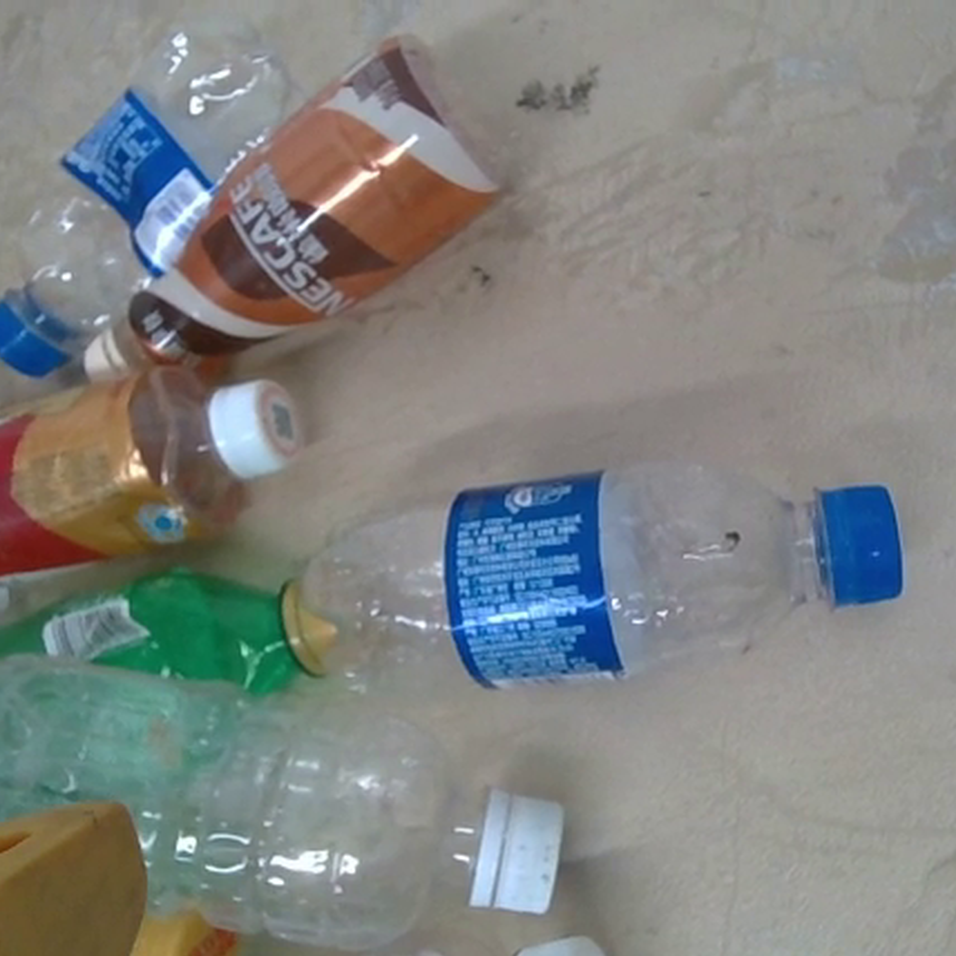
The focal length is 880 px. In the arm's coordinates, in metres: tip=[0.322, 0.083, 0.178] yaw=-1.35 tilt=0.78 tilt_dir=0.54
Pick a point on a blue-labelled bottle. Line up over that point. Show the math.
Blue-labelled bottle: pixel (608, 575)
Going straight down, the gripper lands at: (754, 800)
Gap right in the image ≈ -0.026 m
Gap up in the image ≈ 0.054 m
Image right, in the arm's axes = (cos(yaw), sin(yaw)) = (cos(-1.35), sin(-1.35)) = (0.219, -0.976)
Image up, in the arm's axes = (-sin(yaw), cos(yaw)) = (0.976, 0.219)
Move = gap right × image right + gap up × image up = -0.026 × (0.219, -0.976) + 0.054 × (0.976, 0.219) = (0.047, 0.037) m
Goal = tip + move = (0.322, 0.083) + (0.047, 0.037) = (0.369, 0.120) m
Distance to move = √(0.047² + 0.037²) = 0.060 m
Lined up before moving (within 0.02 m)? 0.060 ≥ 0.02, so no
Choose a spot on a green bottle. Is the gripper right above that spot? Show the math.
Green bottle: pixel (182, 624)
Going straight down, the gripper lands at: (754, 800)
Gap right in the image ≈ -0.172 m
Gap up in the image ≈ 0.052 m
Image right, in the arm's axes = (cos(yaw), sin(yaw)) = (cos(-1.35), sin(-1.35)) = (0.219, -0.976)
Image up, in the arm's axes = (-sin(yaw), cos(yaw)) = (0.976, 0.219)
Move = gap right × image right + gap up × image up = -0.172 × (0.219, -0.976) + 0.052 × (0.976, 0.219) = (0.013, 0.179) m
Goal = tip + move = (0.322, 0.083) + (0.013, 0.179) = (0.335, 0.262) m
Distance to move = √(0.013² + 0.179²) = 0.179 m
Lined up (within 0.02 m)? 0.179 ≥ 0.02, so no
